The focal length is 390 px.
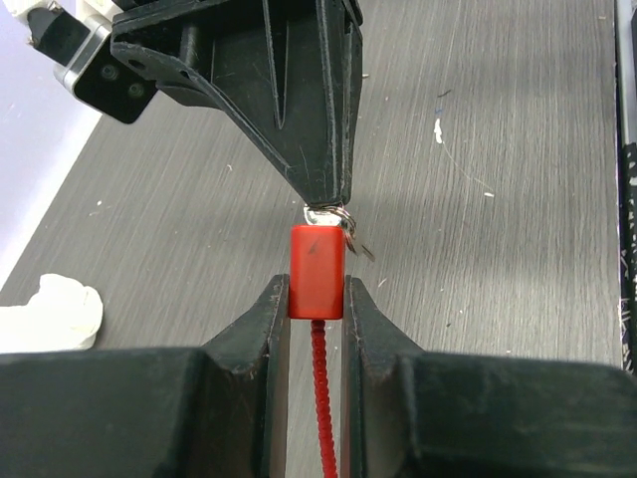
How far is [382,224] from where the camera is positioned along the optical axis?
374 mm

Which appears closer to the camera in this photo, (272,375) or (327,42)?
(272,375)

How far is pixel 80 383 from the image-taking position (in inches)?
1.30

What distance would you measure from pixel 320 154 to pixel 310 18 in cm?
5.4

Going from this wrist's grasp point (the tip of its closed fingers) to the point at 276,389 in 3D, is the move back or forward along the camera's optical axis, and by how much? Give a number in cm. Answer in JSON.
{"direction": "back", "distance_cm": 6.0}

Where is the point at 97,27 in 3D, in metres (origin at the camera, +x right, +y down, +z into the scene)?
(-0.109, -0.105, 0.189)

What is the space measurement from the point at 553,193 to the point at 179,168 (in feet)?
1.412

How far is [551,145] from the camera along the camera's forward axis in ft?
1.147

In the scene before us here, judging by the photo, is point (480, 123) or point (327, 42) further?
point (480, 123)

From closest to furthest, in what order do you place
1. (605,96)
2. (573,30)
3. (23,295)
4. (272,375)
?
(272,375)
(605,96)
(573,30)
(23,295)

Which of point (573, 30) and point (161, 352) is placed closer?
point (161, 352)

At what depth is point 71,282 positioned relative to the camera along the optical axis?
483 mm

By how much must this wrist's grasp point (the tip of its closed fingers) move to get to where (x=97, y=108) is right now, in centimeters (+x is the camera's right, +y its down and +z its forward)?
(-11.7, -8.8, 5.8)

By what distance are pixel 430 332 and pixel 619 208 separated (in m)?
0.180

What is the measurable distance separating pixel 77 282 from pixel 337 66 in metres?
0.477

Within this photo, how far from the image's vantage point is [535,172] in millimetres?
344

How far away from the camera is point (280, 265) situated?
39.4cm

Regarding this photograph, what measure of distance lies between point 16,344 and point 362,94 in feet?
1.521

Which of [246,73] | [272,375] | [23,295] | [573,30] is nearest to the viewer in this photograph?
[272,375]

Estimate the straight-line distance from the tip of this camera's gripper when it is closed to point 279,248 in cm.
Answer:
25.7

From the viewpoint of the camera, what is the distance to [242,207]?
446 mm

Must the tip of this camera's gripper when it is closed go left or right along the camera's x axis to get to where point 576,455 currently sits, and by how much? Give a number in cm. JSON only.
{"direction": "right", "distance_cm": 2.2}

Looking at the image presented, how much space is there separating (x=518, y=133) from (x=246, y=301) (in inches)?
12.11

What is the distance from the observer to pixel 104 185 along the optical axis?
0.559 metres

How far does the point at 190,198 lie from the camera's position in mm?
483

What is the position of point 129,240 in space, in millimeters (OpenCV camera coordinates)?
(-237, 0, 488)

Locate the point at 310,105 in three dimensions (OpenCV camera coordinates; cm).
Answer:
(-0.3, -4.9, 14.1)
